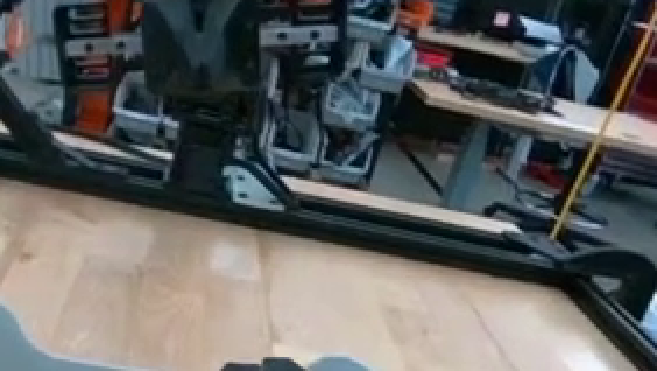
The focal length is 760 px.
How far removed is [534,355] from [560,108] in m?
2.073

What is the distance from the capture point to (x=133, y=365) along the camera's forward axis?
1.424 ft

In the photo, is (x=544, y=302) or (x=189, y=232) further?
(x=544, y=302)

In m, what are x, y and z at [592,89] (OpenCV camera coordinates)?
(1.146, -0.411, 3.683)

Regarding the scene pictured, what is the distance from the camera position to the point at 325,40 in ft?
1.783

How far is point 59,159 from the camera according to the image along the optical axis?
0.664m

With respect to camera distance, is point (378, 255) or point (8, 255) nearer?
point (8, 255)

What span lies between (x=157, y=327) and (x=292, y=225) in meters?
0.244

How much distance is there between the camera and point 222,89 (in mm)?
499

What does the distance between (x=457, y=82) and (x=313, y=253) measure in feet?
6.222

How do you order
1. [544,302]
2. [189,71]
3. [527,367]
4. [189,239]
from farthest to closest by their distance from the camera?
[544,302]
[189,239]
[527,367]
[189,71]

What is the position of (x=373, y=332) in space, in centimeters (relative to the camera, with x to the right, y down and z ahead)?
(3.1, 10.9, 56.7)

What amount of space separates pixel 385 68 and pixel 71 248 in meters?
1.725

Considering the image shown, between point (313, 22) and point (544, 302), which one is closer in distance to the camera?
point (313, 22)

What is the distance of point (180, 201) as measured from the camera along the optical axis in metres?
0.683

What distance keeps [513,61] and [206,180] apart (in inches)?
118.81

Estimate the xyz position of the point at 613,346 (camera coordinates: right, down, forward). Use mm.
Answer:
(230, 135, 663)

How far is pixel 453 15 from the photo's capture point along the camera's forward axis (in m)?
3.680

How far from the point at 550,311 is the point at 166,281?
352 millimetres

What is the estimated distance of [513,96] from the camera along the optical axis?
2.564 metres

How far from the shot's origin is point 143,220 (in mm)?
644

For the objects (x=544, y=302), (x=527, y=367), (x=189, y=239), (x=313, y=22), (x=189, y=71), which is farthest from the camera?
(x=544, y=302)

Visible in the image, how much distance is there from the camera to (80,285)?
504 mm
